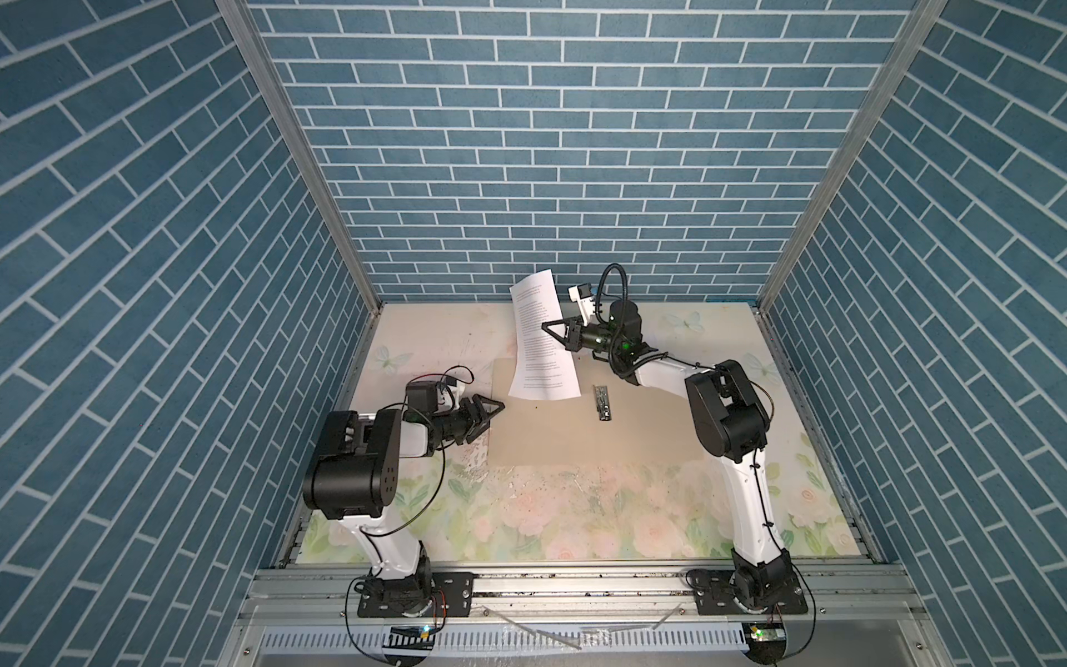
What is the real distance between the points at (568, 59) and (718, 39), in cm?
27.9
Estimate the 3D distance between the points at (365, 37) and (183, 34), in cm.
27.2
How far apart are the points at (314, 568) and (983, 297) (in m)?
1.260
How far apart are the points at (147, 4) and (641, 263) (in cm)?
104.3
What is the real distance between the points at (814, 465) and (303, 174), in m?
1.330
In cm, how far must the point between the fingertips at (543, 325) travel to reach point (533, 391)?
17.8
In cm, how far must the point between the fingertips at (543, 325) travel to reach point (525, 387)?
18.9
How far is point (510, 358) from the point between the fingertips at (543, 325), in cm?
20.7
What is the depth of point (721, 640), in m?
0.714
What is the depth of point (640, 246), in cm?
112.1
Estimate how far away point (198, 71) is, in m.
0.656
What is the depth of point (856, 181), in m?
0.910
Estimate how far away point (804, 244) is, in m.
1.088
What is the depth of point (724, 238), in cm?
110.4
